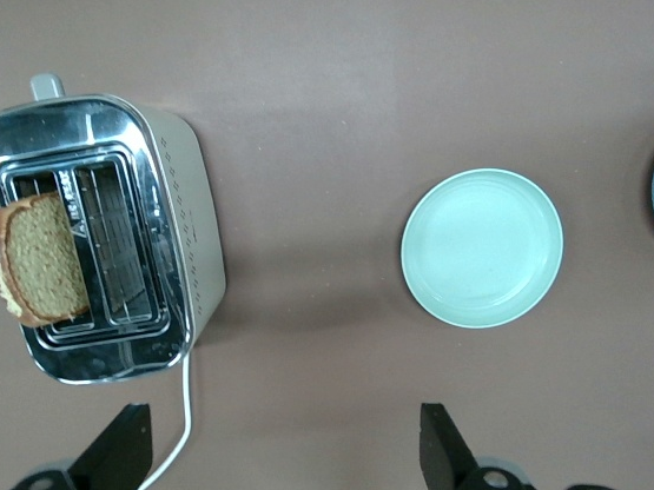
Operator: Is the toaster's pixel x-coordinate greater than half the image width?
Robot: no
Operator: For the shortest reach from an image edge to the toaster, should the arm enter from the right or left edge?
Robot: left
